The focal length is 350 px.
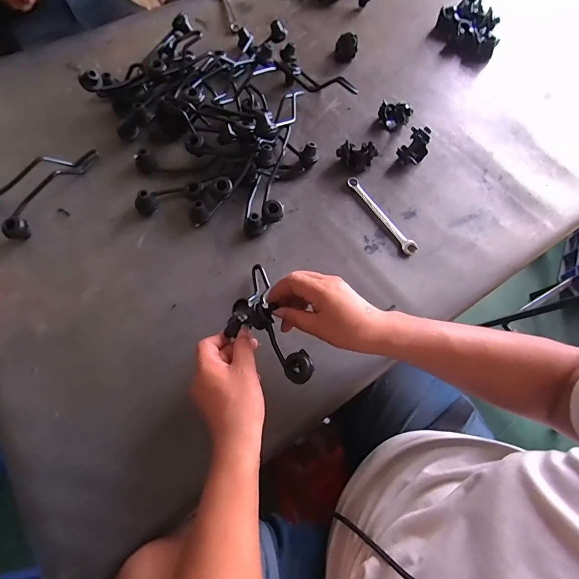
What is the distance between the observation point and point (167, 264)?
0.529m

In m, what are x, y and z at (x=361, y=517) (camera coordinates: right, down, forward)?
(0.078, 0.244, 0.373)

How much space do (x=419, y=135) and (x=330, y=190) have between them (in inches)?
7.00

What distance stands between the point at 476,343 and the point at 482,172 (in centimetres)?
38.0

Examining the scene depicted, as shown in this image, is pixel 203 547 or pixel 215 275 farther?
pixel 215 275

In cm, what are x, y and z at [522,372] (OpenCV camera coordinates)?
(24.8, 8.9, 37.1)

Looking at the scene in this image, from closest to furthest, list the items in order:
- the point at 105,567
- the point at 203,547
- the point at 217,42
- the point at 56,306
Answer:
the point at 203,547 < the point at 105,567 < the point at 56,306 < the point at 217,42

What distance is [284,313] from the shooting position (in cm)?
41.3

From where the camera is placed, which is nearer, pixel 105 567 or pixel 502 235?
pixel 105 567

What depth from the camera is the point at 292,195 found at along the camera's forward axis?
580mm

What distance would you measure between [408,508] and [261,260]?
1.177ft

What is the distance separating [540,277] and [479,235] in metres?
1.089

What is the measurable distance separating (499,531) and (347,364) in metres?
0.236

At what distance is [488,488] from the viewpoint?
290mm

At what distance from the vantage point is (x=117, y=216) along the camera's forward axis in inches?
22.24

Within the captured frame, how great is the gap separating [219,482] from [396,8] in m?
0.984

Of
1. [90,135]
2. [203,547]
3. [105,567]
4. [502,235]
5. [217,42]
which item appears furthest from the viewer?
[217,42]

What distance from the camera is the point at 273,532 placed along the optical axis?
1.468 ft

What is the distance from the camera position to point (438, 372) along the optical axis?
1.339 feet

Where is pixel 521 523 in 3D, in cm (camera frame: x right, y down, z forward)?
(16.1, 16.3, 24.2)

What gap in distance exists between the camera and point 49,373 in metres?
0.457

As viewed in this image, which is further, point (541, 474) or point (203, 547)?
point (203, 547)

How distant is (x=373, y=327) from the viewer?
0.381m
